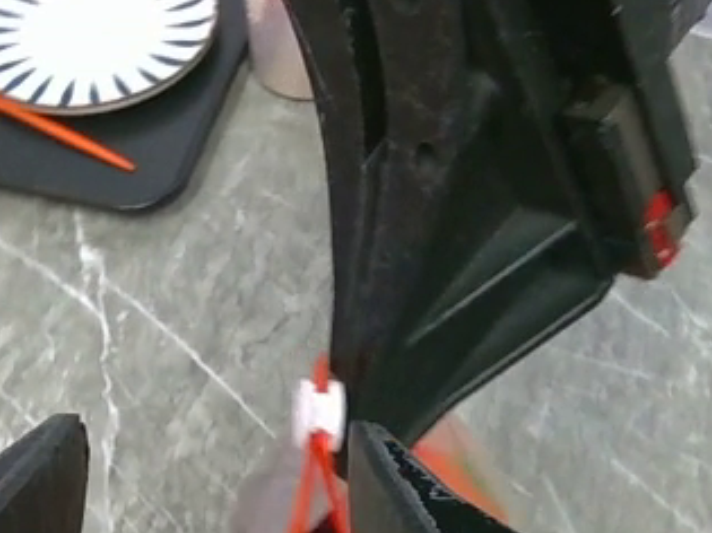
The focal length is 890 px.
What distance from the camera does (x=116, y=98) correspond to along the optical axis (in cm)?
63.6

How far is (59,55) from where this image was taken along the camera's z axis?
671 mm

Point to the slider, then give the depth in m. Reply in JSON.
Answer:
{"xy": [315, 405], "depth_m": 0.196}

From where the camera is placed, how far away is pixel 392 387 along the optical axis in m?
0.20

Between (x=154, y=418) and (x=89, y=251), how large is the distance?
13.4 cm

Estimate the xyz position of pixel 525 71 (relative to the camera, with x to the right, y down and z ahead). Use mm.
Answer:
(33, -38, 182)

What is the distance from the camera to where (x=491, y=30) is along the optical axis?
0.17 meters

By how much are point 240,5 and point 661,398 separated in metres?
0.43

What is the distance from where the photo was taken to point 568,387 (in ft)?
1.73

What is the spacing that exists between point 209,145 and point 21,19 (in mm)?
207

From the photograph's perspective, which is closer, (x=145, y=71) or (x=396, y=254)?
(x=396, y=254)

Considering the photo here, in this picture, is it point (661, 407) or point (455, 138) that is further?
point (661, 407)

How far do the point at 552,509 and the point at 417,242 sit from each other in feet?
1.10

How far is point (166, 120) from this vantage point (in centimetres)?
64.1

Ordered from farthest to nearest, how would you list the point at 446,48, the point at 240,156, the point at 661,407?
the point at 240,156, the point at 661,407, the point at 446,48

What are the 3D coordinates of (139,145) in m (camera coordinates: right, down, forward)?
(-0.155, -0.086, 0.626)

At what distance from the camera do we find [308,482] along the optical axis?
0.20 metres

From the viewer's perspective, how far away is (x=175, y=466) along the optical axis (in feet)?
1.60
